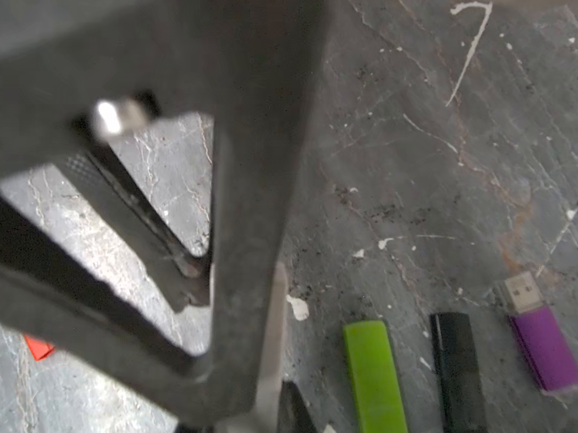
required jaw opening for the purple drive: 1.8 cm
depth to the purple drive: 15.3 cm
